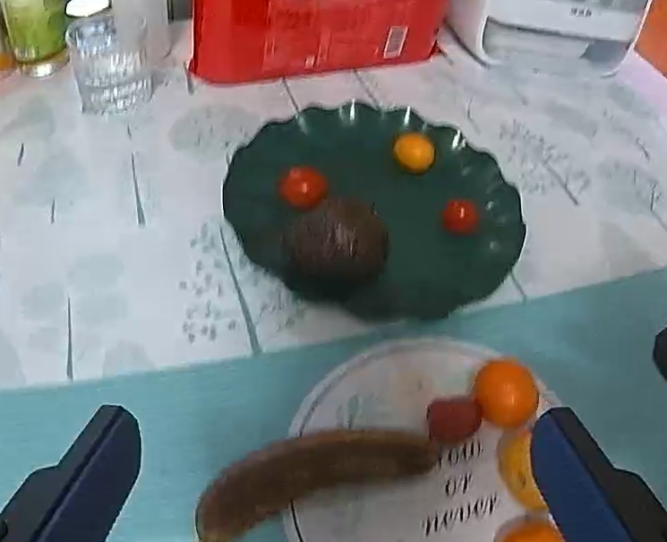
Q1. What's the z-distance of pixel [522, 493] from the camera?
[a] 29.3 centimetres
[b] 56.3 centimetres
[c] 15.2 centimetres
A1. a

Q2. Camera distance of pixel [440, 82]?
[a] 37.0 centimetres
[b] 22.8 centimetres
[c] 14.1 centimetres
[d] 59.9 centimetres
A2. d

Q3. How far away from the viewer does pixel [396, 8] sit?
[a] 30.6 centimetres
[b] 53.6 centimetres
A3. b

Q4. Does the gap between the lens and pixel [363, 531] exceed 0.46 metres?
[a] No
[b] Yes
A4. a

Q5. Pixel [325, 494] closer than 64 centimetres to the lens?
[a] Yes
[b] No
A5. a

